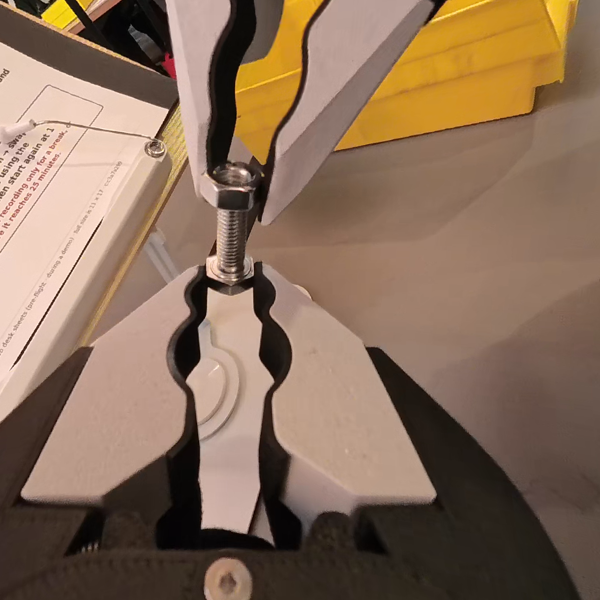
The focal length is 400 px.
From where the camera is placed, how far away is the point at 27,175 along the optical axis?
0.679ft

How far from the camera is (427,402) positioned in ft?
0.279

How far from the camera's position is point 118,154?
0.226 m

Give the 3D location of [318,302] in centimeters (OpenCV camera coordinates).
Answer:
(1.2, 0.2, 34.2)

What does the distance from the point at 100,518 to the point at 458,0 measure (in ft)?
1.852

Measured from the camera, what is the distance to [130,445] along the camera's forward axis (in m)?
0.066

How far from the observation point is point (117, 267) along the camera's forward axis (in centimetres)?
20.4

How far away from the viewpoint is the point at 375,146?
41.4 cm

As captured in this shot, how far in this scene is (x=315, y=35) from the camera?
0.098 metres

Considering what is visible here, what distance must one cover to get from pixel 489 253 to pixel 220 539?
0.270m

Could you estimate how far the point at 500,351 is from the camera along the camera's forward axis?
0.876 ft

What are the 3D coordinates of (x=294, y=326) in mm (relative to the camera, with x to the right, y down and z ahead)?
(-3, 7, 102)

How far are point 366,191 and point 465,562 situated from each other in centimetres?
35.9

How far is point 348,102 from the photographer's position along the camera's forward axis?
10.5 centimetres

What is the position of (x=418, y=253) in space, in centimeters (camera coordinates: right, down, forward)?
(8.7, -3.6, 32.9)
